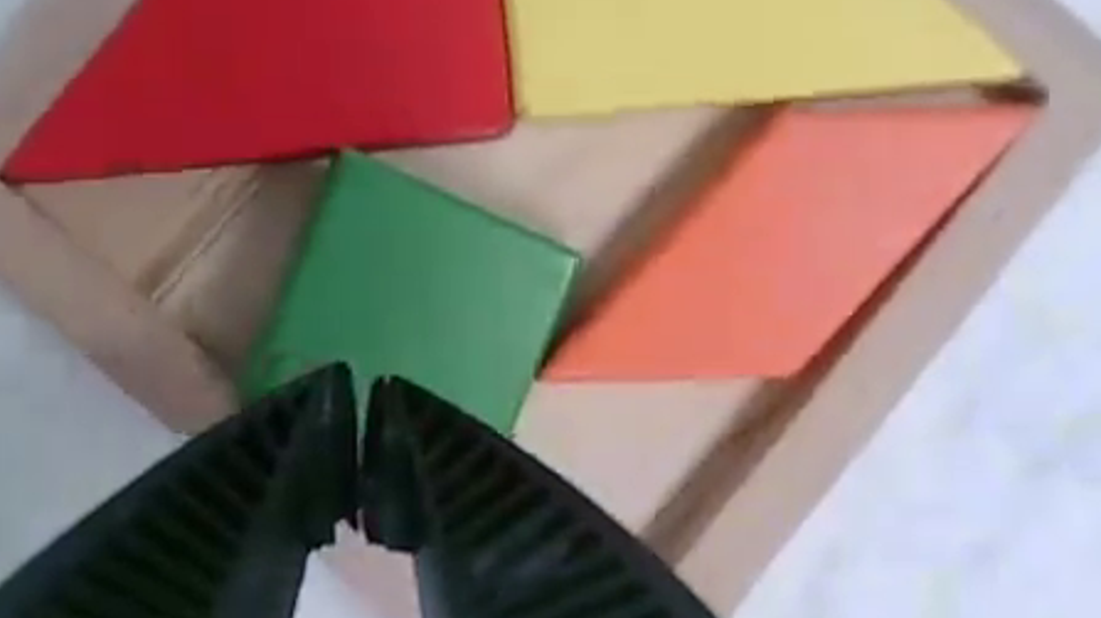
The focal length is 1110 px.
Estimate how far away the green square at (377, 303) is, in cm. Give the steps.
Physical size ≈ 3.6 cm
Opposite edges: (292, 267), (536, 372)
Size in pixels = √((536 − 292)² + (372 − 267)²) = 266 px
Distance = focal length × physical size / size in pixels = 1110 × 3.6 / 266 = 15.0 cm
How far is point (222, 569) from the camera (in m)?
0.095
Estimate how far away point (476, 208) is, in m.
0.149
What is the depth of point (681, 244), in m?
0.149
